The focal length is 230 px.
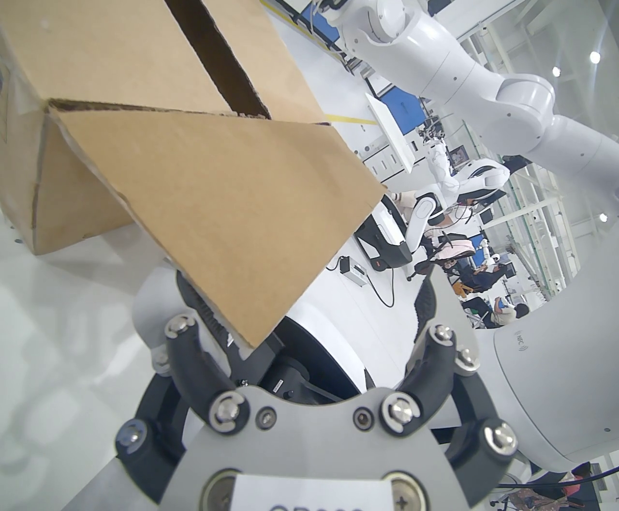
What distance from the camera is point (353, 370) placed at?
2.761 ft

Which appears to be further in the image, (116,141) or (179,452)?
(116,141)

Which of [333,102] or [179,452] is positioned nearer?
[179,452]

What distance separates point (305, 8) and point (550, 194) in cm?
651.7

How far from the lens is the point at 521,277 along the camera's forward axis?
16.058ft

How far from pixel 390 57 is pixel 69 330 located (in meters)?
0.538

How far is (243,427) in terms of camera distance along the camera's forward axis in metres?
0.055

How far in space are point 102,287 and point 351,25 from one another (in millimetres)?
499

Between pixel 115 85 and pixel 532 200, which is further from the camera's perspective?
pixel 532 200

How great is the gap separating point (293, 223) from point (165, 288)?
0.094 metres

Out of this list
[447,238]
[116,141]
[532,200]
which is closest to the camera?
[116,141]

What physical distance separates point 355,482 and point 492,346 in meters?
0.431

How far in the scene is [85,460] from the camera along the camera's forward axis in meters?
0.150

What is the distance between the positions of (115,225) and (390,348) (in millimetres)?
2026

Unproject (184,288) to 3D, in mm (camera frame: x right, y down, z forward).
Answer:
(-50, 13, 88)

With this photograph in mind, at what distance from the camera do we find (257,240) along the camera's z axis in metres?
0.131

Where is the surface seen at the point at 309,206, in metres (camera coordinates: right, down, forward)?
(-0.004, -0.039, 0.182)

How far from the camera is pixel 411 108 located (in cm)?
516.4

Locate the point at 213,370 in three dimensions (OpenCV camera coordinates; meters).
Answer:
(-0.031, 0.035, 0.069)

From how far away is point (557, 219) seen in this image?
5.125 metres

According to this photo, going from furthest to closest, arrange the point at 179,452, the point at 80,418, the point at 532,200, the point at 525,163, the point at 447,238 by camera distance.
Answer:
1. the point at 532,200
2. the point at 447,238
3. the point at 525,163
4. the point at 80,418
5. the point at 179,452

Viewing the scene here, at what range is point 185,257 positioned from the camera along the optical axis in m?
0.098

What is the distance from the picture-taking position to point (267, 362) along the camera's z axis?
28.07 inches
